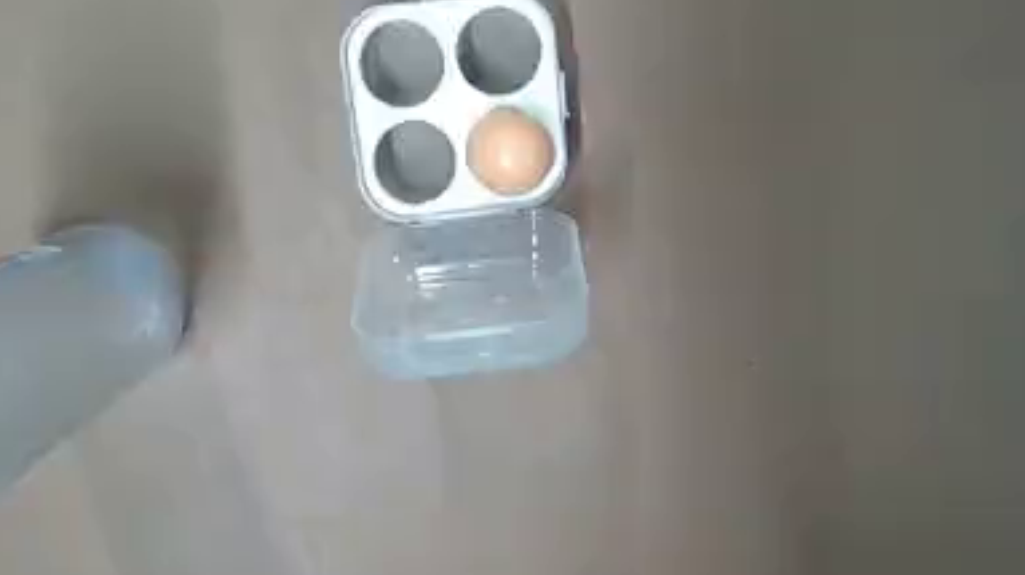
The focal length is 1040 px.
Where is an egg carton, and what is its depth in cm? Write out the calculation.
Pixel: (429, 60)
Opposite edges: (348, 120), (565, 89)
Size in pixels = sqrt((565 - 348)^2 + (120 - 89)^2) = 219 px
Physical size ≈ 10.6 cm
Distance from the camera = focal length * physical size / size in pixels = 1040 * 10.6 / 219 = 50.3 cm
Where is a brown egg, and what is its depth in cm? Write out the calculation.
Pixel: (512, 151)
Opposite edges: (480, 121), (539, 180)
Size in pixels = sqrt((539 - 480)^2 + (180 - 121)^2) = 83 px
Physical size ≈ 3.8 cm
Distance from the camera = focal length * physical size / size in pixels = 1040 * 3.8 / 83 = 47.6 cm
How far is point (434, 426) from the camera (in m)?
0.572
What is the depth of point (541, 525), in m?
0.585
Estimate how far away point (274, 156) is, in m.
0.537
